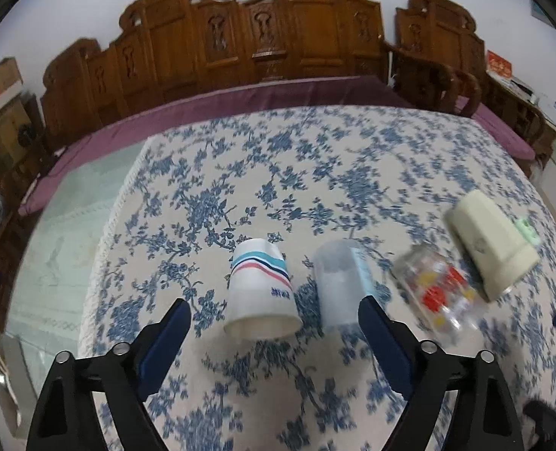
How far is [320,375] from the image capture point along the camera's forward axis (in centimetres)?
19.1

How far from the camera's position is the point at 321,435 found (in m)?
0.151

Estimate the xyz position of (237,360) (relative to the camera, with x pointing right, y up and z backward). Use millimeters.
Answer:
(-41, -137, -206)

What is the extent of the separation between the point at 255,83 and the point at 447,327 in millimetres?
1170

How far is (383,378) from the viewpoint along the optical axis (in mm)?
180

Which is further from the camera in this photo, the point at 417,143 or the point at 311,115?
the point at 311,115

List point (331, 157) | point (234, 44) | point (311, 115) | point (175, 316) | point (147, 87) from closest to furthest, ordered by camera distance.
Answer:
point (175, 316)
point (331, 157)
point (311, 115)
point (234, 44)
point (147, 87)

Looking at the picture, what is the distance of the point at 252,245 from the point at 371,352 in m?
0.166

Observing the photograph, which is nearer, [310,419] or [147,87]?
[310,419]

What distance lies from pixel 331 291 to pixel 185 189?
0.286 metres

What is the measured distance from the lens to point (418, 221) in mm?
290

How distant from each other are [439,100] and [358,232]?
714mm

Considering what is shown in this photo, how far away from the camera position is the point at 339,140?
0.417 meters

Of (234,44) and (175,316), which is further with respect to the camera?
(234,44)

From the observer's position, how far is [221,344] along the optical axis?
0.715 feet

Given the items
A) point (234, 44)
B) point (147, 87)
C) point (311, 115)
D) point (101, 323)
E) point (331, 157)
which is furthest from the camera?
point (147, 87)

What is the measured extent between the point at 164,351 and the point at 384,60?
1.335 meters

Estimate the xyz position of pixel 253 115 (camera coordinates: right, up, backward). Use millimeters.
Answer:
(-56, 260, -506)

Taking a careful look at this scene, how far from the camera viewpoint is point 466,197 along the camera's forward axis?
0.235 meters

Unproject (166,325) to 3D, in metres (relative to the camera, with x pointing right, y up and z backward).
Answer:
(-0.049, -0.043, -0.087)

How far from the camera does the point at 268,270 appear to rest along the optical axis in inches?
8.24

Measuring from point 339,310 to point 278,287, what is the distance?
59mm

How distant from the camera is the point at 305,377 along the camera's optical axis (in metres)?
0.191
